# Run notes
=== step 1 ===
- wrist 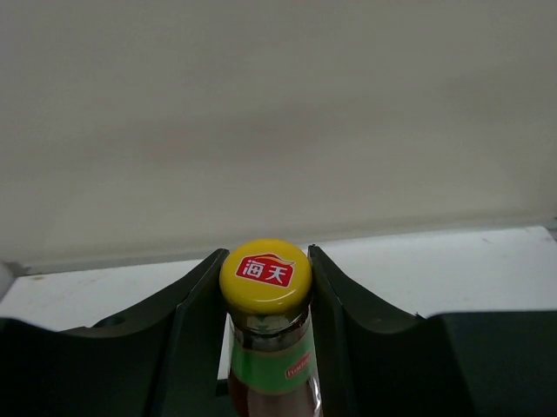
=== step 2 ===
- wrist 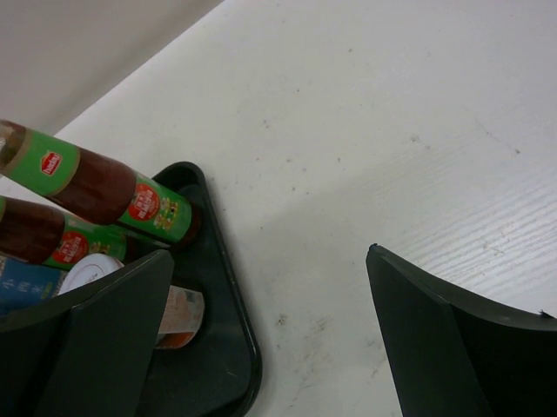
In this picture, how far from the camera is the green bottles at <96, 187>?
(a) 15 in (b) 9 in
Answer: (b) 9 in
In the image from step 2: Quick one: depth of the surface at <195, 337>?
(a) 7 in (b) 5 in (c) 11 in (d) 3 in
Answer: (c) 11 in
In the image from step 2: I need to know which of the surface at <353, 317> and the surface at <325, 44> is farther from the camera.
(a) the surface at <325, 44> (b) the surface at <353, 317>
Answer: (a) the surface at <325, 44>
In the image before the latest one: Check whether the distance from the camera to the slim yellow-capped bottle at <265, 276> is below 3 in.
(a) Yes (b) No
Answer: (b) No
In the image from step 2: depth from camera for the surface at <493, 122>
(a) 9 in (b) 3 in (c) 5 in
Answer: (a) 9 in
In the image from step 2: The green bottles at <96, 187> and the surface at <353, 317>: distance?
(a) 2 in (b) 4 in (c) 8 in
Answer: (c) 8 in
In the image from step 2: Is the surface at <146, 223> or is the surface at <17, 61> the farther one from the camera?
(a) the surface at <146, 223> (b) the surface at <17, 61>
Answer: (b) the surface at <17, 61>
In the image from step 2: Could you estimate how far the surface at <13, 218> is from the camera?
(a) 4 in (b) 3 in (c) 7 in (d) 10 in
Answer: (d) 10 in
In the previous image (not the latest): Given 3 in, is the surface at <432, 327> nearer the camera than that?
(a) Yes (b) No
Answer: (a) Yes
